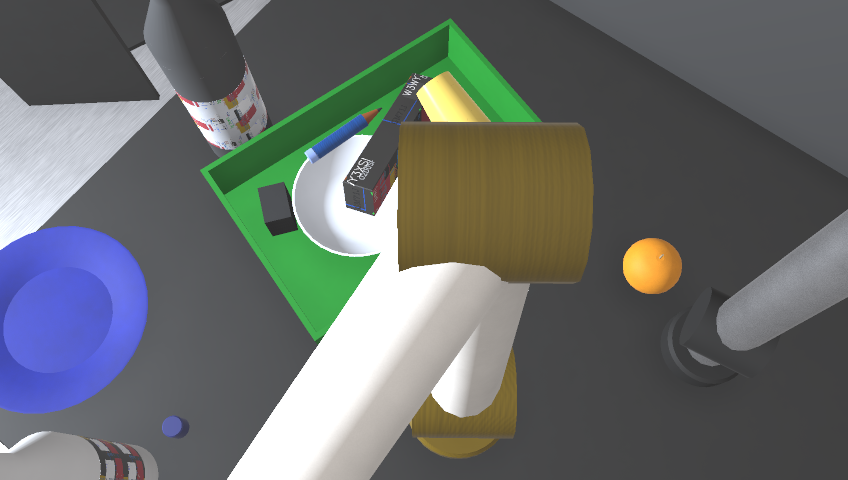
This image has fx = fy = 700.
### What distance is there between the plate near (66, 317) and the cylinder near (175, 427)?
20.8 cm

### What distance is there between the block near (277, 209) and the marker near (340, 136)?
12.0 cm

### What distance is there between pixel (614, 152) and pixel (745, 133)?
18.2 cm

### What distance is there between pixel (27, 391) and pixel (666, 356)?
75.7 cm

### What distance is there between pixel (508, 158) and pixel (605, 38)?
72.1 cm

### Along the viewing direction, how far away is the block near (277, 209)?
86.0 cm

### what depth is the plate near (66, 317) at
86.3 cm

